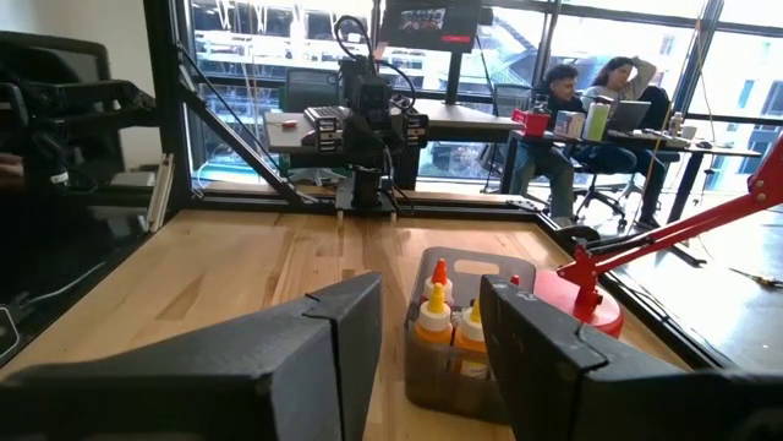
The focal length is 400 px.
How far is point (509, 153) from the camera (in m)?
2.865
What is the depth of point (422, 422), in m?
0.358
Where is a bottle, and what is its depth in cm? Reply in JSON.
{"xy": [433, 328], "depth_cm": 34.4}
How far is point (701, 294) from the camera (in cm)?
234.9
